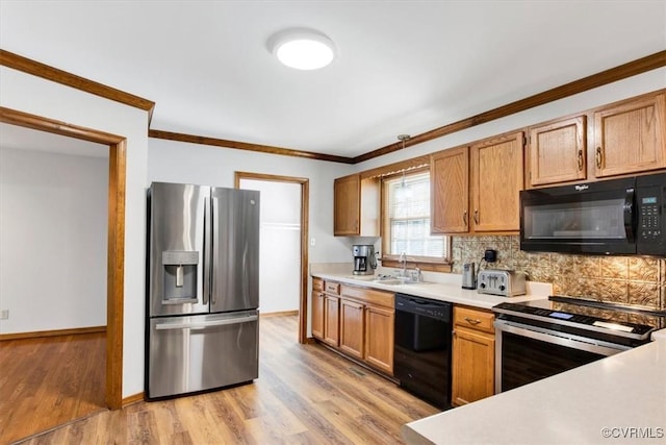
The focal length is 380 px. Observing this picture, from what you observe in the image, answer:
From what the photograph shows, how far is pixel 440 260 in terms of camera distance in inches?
150

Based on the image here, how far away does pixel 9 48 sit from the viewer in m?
2.26

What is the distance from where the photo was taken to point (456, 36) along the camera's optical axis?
2072 millimetres

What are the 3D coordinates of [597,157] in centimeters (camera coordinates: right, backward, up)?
(162, -232, 40)

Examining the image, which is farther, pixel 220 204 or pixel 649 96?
pixel 220 204

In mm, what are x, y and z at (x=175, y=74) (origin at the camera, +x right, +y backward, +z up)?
(-1088, -2609, 1020)

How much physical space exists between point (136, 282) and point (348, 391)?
1.99 metres

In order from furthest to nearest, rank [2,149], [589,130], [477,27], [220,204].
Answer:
[2,149], [220,204], [589,130], [477,27]

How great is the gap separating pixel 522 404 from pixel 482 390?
196 centimetres

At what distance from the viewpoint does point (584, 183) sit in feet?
7.56

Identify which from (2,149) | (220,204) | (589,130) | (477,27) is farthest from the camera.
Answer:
(2,149)

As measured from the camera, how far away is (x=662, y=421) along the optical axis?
0.80 meters

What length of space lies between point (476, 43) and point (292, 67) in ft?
3.57

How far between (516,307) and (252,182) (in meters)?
4.92

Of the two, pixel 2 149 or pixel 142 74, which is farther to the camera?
pixel 2 149

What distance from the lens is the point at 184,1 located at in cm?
180

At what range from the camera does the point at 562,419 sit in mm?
798

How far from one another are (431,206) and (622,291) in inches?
60.9

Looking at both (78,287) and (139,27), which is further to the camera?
(78,287)

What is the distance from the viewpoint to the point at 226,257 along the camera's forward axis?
3361mm

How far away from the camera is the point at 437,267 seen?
3.83m

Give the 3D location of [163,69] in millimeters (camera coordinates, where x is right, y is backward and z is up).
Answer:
(-1130, -2527, 1023)

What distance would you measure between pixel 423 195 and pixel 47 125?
334cm
